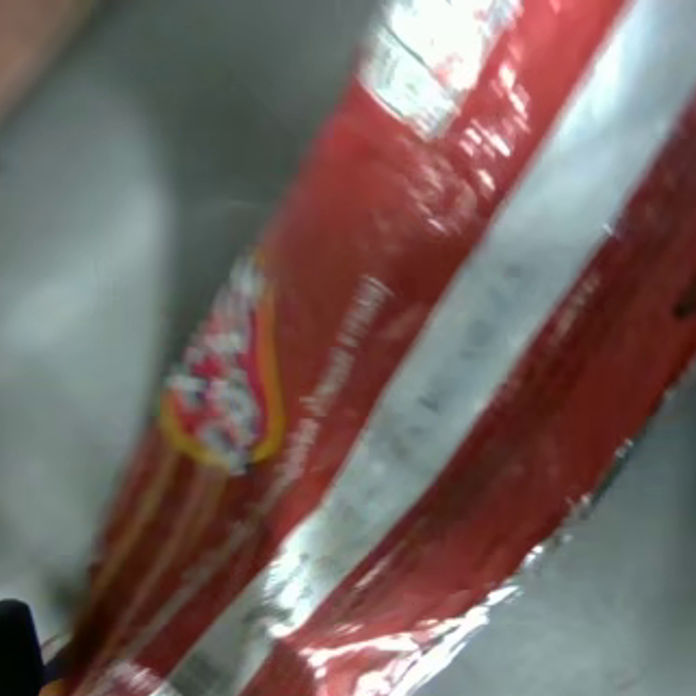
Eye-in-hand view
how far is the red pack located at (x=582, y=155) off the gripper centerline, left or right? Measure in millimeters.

It comes to 24 millimeters right.

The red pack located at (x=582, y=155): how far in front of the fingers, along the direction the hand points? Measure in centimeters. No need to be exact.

1 centimeter.

